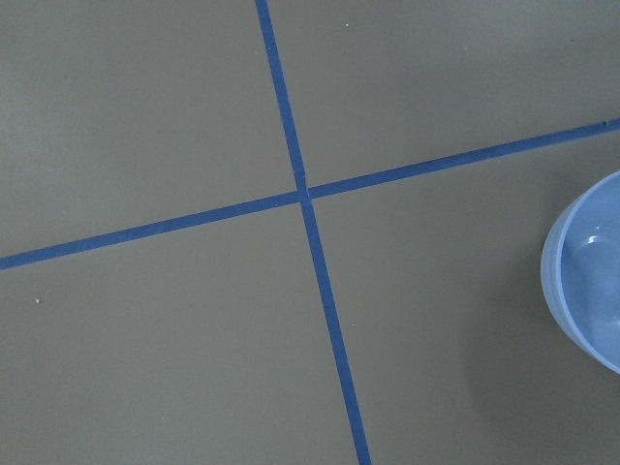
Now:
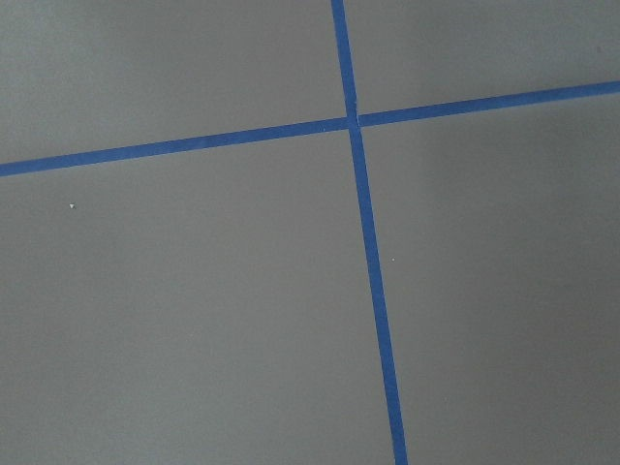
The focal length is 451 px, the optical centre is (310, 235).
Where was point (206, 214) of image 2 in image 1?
[169, 297]
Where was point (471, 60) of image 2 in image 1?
[409, 127]
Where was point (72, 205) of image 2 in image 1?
[38, 300]
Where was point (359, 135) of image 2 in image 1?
[310, 206]
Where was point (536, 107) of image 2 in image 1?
[475, 165]
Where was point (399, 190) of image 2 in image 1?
[353, 256]
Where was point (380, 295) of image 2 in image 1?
[344, 361]
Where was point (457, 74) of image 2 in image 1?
[398, 141]
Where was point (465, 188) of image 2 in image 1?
[416, 248]
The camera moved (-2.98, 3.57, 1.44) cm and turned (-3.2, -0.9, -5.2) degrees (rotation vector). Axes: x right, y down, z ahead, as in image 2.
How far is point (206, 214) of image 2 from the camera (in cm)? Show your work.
Match in image 1: (169, 297)
Lens distortion: small
Corrected for the turn = (169, 297) rotated by (3.2, 0.9, 5.2) degrees = (174, 259)
Shift in y = 259 - 214 = 45 px
Pixels from centre = 259 - 235 = 24 px
Depth = (focal length * move down - pixels from centre * move ahead) / shift = (451 * 3.57 - 24 * 1.44) / 45 = (1610.07 - 34.56) / 45 = 1575.51 / 45 = 35.0 cm
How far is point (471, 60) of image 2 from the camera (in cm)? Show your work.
Match in image 1: (409, 127)
Lens distortion: small
Corrected for the turn = (409, 127) rotated by (3.2, 0.9, 5.2) degrees = (429, 110)
Shift in y = 110 - 60 = 50 px
Pixels from centre = 110 - 235 = -125 px
Depth = (focal length * move down - pixels from centre * move ahead) / shift = (451 * 3.57 - (-125) * 1.44) / 50 = (1610.07 - (-180)) / 50 = 1790.07 / 50 = 35.8 cm
